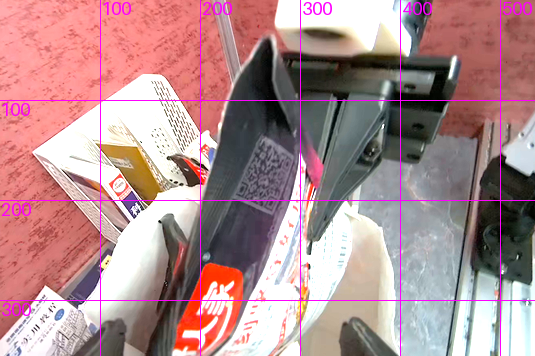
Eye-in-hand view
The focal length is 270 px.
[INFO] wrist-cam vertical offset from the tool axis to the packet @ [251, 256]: up 0.028 metres
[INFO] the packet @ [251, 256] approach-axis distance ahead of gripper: 0.005 metres
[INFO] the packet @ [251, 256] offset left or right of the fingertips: right 0.006 metres
